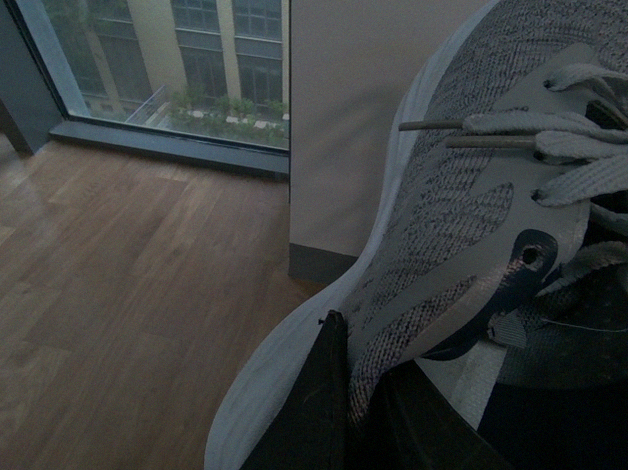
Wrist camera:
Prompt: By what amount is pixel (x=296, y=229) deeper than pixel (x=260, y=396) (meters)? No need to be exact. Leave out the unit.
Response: 0.65

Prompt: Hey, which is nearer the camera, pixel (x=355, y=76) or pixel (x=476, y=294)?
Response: pixel (x=476, y=294)

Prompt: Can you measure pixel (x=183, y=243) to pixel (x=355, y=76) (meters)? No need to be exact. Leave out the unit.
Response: 0.69

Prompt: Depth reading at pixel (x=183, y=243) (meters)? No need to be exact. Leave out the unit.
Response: 1.03

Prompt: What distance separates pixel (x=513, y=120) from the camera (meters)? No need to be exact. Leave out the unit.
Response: 0.08

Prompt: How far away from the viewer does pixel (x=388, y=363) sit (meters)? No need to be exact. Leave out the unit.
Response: 0.07

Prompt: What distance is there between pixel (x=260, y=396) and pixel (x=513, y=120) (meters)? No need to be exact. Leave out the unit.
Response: 0.10

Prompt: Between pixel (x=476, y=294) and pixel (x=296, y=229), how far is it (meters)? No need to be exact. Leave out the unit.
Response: 0.70

